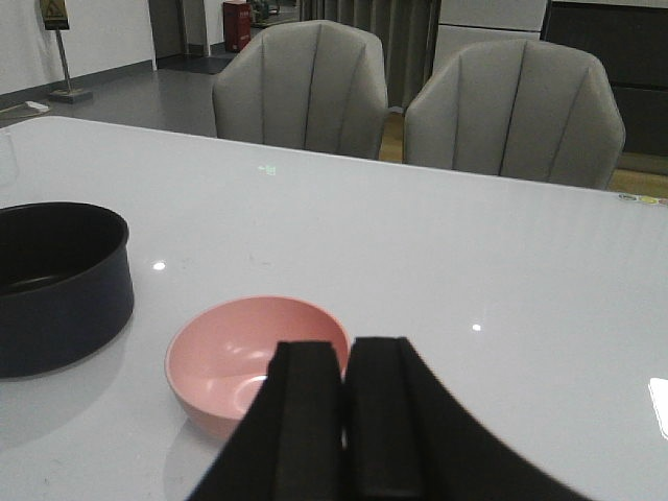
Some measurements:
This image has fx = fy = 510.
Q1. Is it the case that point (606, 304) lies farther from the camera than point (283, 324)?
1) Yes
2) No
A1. 1)

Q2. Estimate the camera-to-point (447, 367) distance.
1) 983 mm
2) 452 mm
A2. 2)

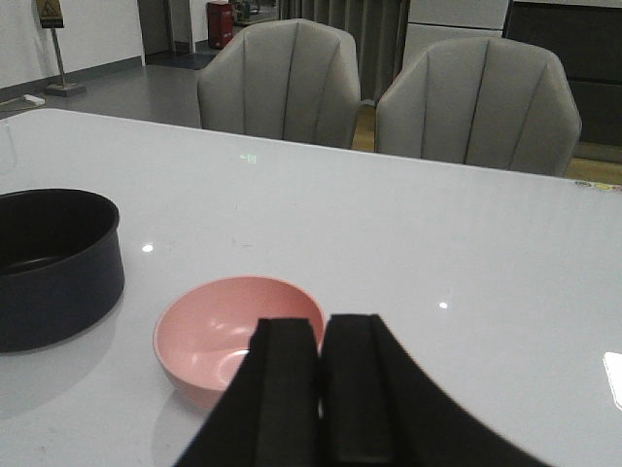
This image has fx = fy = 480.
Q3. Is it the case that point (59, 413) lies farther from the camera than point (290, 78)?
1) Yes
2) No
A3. 2)

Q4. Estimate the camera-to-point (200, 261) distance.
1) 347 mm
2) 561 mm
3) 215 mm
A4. 2)

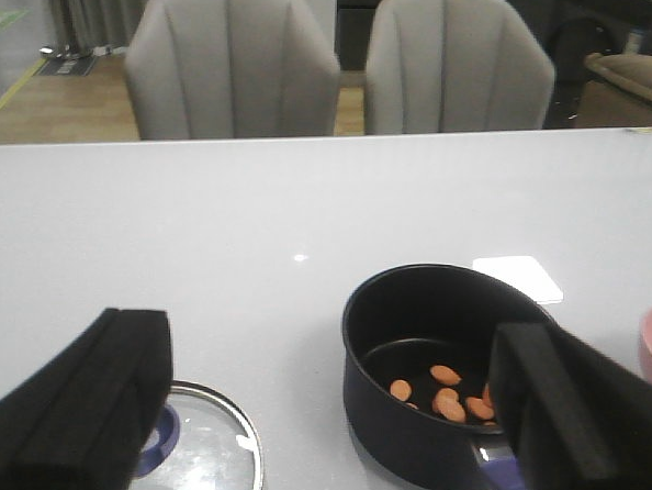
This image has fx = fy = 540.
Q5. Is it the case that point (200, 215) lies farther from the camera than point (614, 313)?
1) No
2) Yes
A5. 2)

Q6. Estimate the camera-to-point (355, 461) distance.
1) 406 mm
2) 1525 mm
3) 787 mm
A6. 1)

